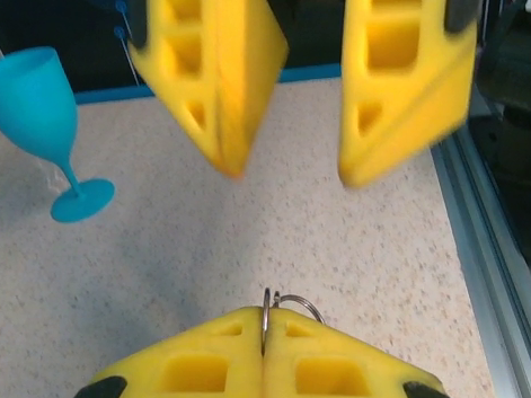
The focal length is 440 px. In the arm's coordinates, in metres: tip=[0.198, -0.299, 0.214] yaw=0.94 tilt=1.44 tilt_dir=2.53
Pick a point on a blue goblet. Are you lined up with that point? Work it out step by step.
Blue goblet: at (24, 91)
Spot straight below the gripper: below the image
Error right in the image ≈ -0.223 m
Error up in the image ≈ 0.297 m
Image right, in the arm's axes = (cos(yaw), sin(yaw)) = (cos(0.94), sin(0.94)) = (0.590, 0.808)
Image up, in the arm's axes = (-sin(yaw), cos(yaw)) = (-0.808, 0.590)
Move = error right * image right + error up * image up = -0.223 * (0.590, 0.808) + 0.297 * (-0.808, 0.590) = (-0.372, -0.005) m
New position = tip + move = (0.198, -0.299) + (-0.372, -0.005) = (-0.174, -0.304) m
Distance to move = sqrt((-0.372)^2 + (-0.005)^2) = 0.372 m
Lined up (within 0.02 m)? 0.372 >= 0.02, so no
